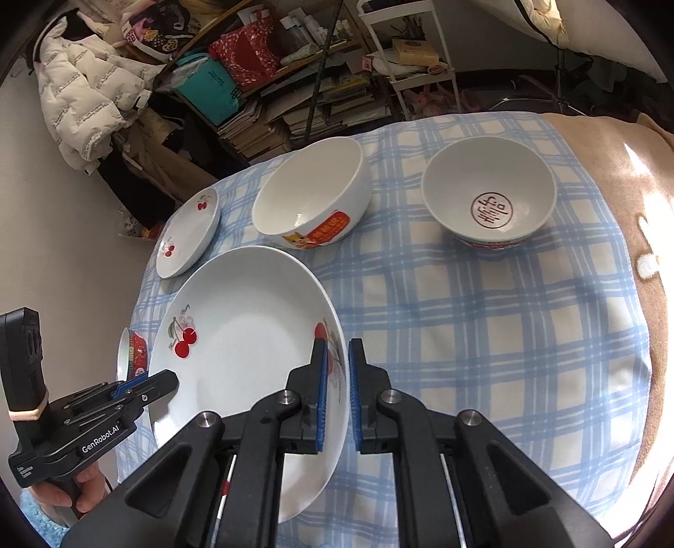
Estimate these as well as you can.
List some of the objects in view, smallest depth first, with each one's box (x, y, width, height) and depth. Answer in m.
- white bowl: [421, 137, 135, 112]; 0.204 m
- red patterned cup: [117, 328, 30, 52]; 0.305 m
- white bowl: [252, 137, 120, 112]; 0.313 m
- small white plate: [156, 188, 63, 91]; 0.447 m
- teal bag: [176, 53, 64, 73]; 0.662 m

